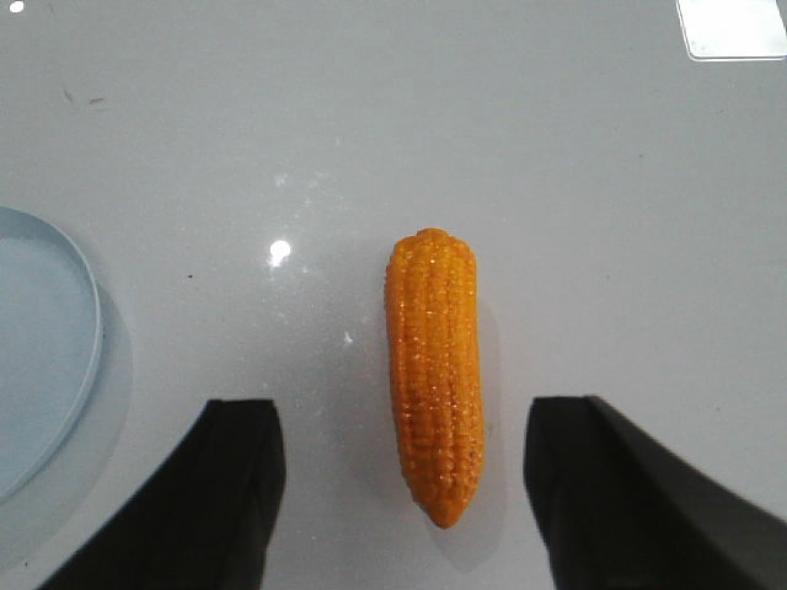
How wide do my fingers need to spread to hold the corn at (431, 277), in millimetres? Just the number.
39
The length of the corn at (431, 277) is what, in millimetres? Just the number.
138
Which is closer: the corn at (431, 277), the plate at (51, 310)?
corn
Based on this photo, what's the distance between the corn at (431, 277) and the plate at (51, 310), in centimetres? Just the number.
21.7
